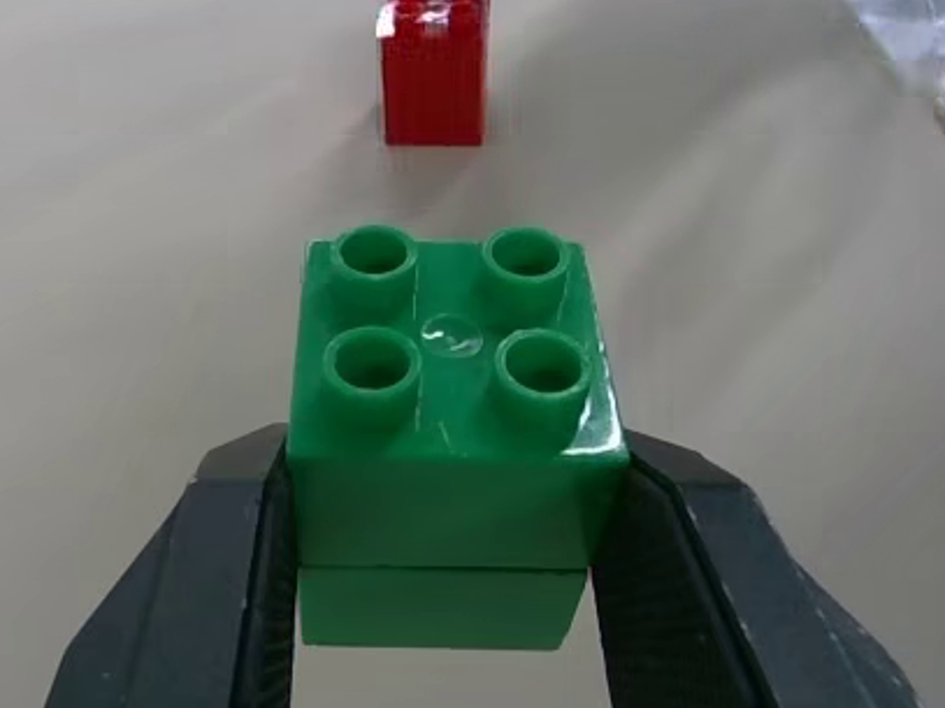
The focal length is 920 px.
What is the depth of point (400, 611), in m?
0.106
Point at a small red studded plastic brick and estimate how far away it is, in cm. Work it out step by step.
Pixel: (430, 24)
Opposite edges: (381, 61), (484, 61)
Span in the image = 484 - 381 = 103 px
Real span: about 3.1 cm
Depth = focal length * real span / span in the image = 920 * 3.1 / 103 = 27.7 cm
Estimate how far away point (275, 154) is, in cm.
30.0
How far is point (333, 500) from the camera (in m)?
0.092
